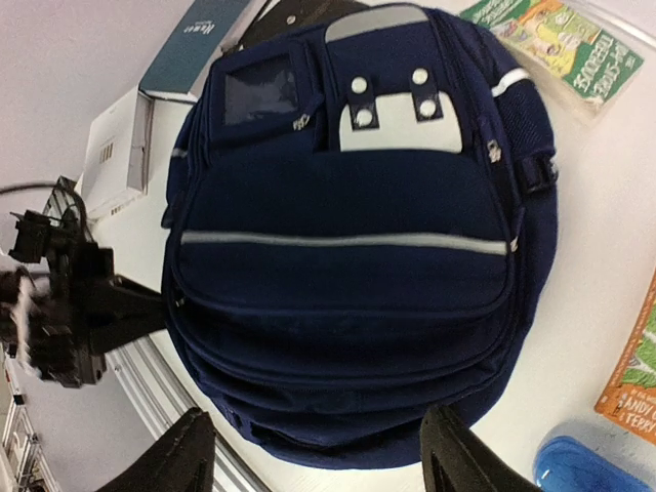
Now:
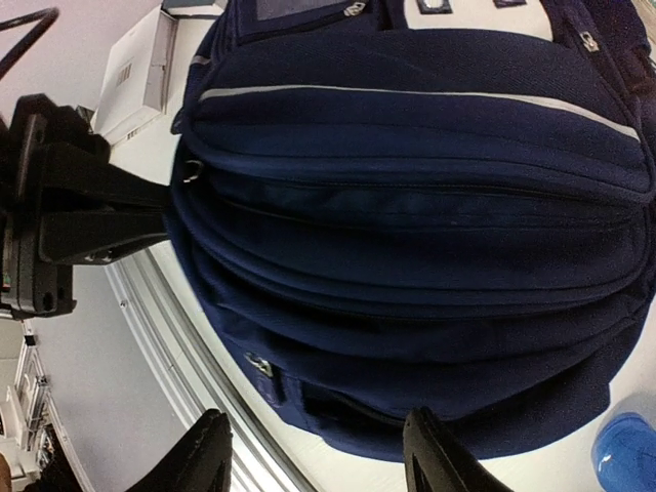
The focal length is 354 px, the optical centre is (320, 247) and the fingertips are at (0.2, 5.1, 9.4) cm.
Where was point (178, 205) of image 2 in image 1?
[174, 319]
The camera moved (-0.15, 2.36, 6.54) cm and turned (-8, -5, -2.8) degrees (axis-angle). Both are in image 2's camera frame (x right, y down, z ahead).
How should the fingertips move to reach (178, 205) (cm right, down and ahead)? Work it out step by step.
Same point in image 1: (174, 319)
Lens distortion: too large to triangulate
Depth by eye ≈ 12.5 cm
Right of the camera ≈ -5.3 cm
Down from the camera ≈ -1.6 cm
From the fingertips = (right, down, depth) - fingertips = (-5.3, -1.6, 12.5) - (0.2, 5.1, 9.4) = (-5.5, -6.7, 3.1) cm
Between the fingers? no
